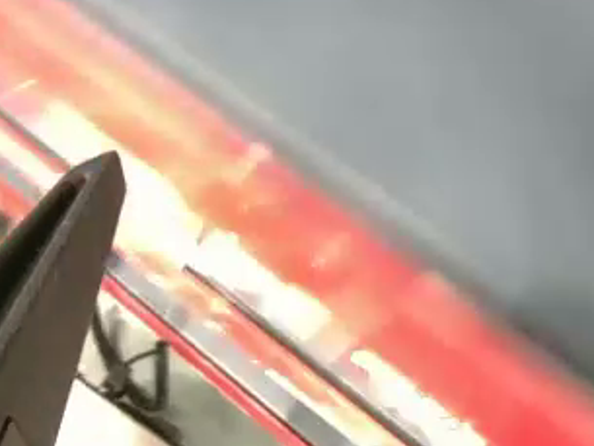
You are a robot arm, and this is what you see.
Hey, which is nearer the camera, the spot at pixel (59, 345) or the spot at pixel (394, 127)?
The spot at pixel (59, 345).
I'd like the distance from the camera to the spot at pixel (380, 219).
About 18.3 centimeters.
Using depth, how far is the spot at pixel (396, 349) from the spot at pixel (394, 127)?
About 6.6 centimeters.
